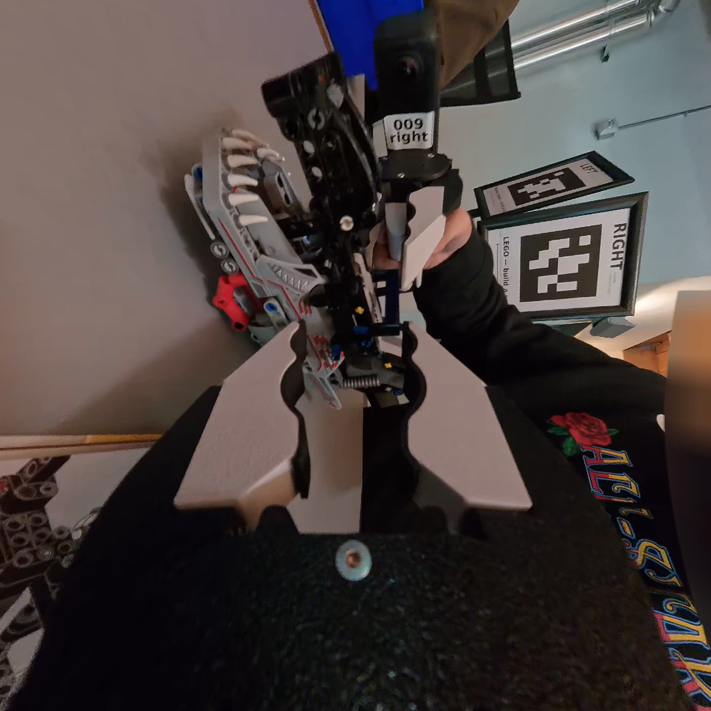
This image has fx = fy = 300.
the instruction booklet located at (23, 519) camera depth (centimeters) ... 8.5
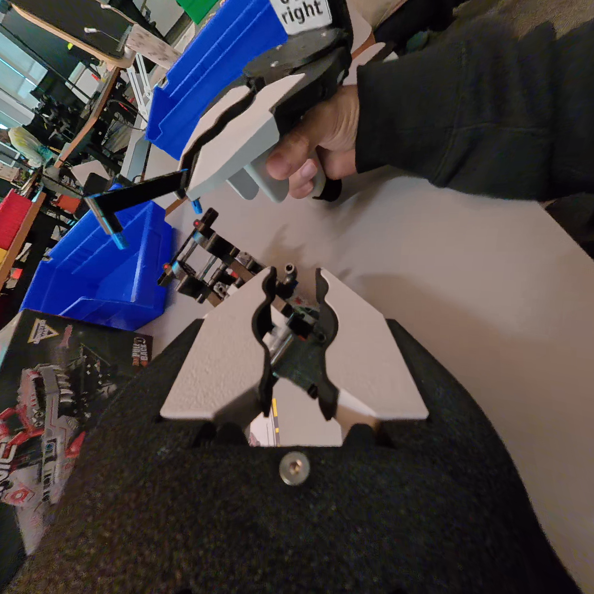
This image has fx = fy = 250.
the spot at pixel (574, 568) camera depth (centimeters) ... 11.4
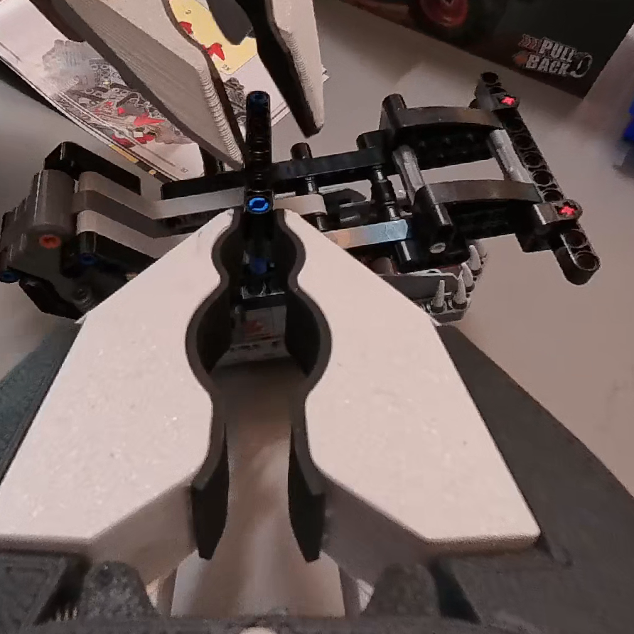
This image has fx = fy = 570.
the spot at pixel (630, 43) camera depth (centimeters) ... 38.9
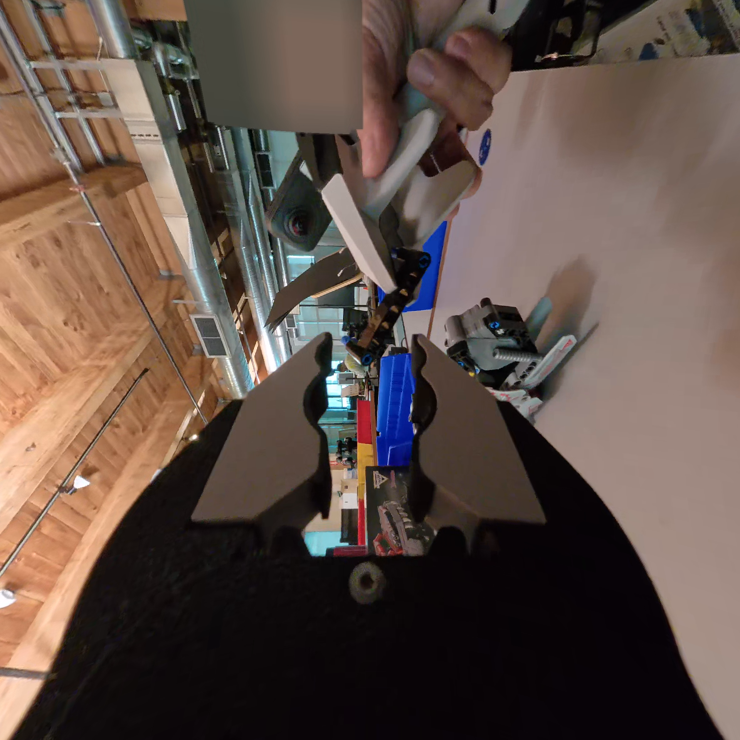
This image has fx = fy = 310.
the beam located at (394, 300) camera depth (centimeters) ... 13.4
